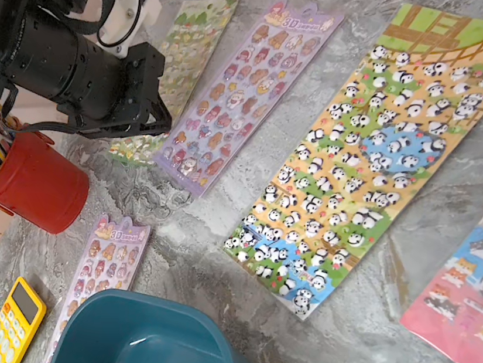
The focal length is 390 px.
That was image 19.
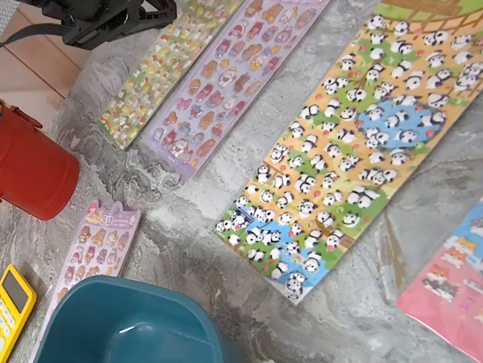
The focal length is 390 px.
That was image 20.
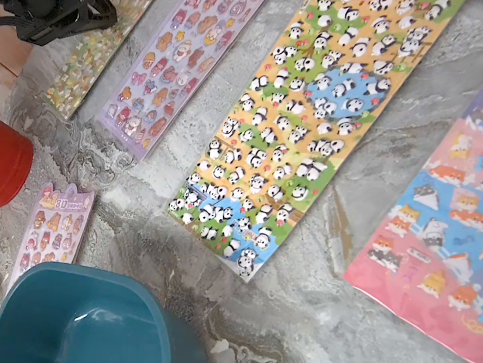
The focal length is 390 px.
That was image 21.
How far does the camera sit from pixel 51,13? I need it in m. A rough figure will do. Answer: 0.34 metres
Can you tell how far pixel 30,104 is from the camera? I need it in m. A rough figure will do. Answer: 0.50 metres
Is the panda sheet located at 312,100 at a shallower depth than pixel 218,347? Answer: no
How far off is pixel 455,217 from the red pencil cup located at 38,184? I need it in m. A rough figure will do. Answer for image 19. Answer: 0.39 metres
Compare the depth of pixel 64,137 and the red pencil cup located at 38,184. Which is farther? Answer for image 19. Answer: pixel 64,137
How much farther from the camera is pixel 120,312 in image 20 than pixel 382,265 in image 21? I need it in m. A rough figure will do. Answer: 0.07 metres
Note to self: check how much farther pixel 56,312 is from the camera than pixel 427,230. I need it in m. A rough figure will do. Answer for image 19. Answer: 0.13 metres
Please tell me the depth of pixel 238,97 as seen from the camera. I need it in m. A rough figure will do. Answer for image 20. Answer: 0.39 metres
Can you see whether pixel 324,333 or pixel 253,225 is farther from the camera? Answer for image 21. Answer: pixel 253,225
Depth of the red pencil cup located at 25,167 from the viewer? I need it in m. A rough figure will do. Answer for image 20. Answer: 0.41 metres
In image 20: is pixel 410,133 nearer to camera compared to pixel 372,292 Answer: no
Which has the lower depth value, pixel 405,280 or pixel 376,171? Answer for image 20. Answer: pixel 405,280
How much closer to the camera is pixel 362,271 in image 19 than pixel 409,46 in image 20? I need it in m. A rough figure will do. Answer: 0.04 metres
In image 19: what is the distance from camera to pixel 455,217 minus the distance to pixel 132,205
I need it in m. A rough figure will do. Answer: -0.16 metres
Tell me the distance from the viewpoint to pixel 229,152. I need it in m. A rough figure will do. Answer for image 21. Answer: 0.30 metres
